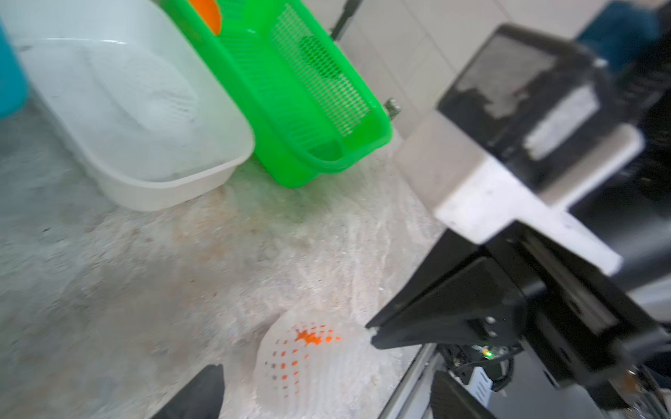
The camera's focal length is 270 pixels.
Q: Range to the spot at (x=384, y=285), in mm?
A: I'd estimate 412mm.
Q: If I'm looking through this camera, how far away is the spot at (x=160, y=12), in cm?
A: It's 32.3cm away.
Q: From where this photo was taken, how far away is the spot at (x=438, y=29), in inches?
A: I'd say 26.1in.
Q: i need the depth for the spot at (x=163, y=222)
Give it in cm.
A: Approximately 26.6cm.
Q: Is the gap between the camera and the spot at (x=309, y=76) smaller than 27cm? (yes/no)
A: no
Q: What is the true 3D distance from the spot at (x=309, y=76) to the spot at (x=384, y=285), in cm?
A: That's roughly 38.9cm.
